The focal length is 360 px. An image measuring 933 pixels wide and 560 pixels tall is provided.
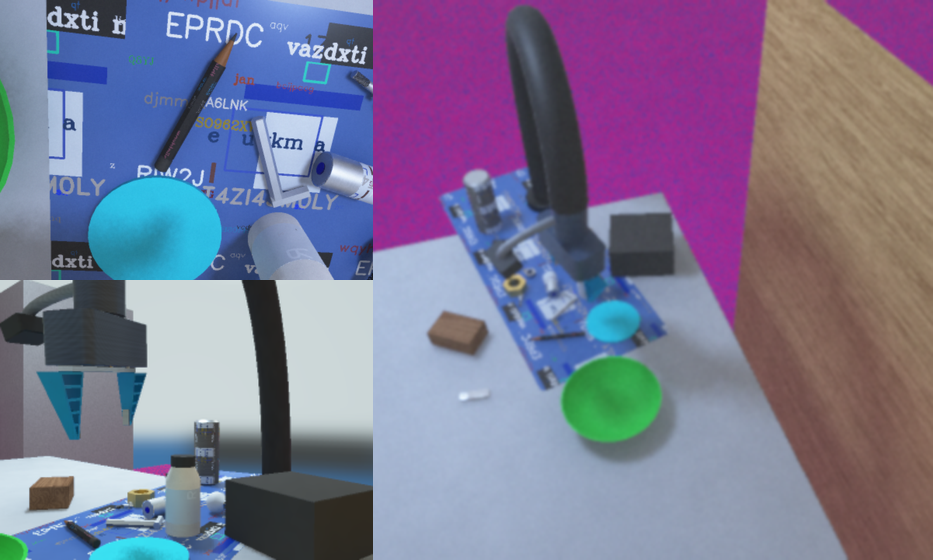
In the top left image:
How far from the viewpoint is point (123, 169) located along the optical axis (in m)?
0.251

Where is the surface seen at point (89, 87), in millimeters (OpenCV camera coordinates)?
(-62, -33, 231)

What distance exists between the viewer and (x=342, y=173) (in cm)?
23.2

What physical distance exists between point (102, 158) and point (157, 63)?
76 millimetres

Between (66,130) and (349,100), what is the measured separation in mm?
194

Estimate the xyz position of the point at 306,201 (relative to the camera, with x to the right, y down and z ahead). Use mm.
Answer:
(91, 47, 266)

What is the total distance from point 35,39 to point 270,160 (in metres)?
0.169

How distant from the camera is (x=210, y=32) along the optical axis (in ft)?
0.731

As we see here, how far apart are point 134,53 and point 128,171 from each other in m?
0.081

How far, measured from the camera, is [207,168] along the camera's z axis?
0.254 meters

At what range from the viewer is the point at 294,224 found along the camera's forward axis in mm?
255

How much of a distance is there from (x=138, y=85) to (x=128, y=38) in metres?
0.030

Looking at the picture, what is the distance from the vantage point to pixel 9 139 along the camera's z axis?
0.204 meters

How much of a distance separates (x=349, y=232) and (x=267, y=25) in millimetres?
176

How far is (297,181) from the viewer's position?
0.855ft

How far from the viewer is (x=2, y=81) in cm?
22.8

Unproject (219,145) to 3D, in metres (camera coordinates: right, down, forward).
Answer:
(0.023, 0.004, 0.248)

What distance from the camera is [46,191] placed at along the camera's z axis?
0.254 m
